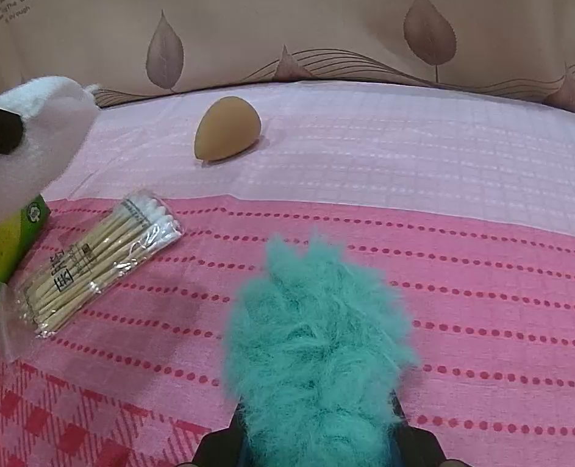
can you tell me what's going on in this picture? a fluffy teal thing is at the front of a pink patterned cloth, with a pack of cotton swabs, a tan egg-shaped sponge and a fuzzy white thing around it.
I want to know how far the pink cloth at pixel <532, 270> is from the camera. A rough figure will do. about 15 centimetres
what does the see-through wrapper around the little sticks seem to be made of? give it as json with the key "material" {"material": "plastic"}
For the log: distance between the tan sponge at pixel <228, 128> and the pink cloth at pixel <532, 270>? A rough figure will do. about 21 centimetres
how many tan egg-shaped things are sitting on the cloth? there is just one.
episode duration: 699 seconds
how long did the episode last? the episode lasted 699 seconds.
